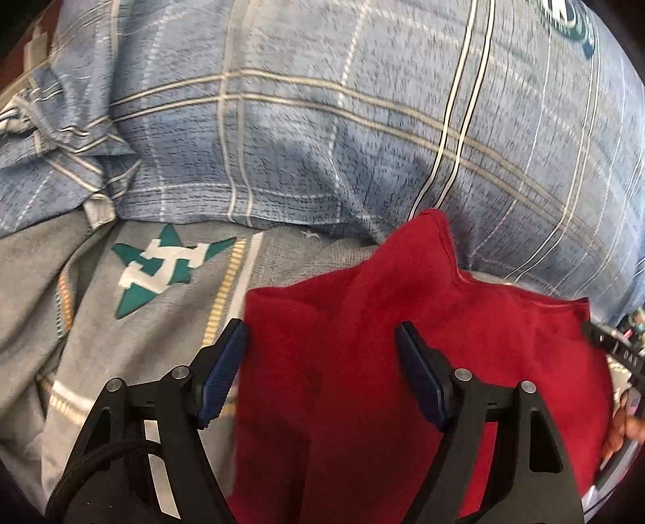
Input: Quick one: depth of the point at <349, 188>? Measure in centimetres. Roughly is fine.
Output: The distance between the lens and the point at <349, 188> is 16 cm.
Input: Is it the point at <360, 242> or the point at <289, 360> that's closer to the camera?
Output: Looking at the point at <360, 242> and the point at <289, 360>, what sits nearer the lens is the point at <289, 360>.
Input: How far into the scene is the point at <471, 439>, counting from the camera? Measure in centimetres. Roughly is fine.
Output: Measured from the camera, the point at <471, 439> is 4 cm away.
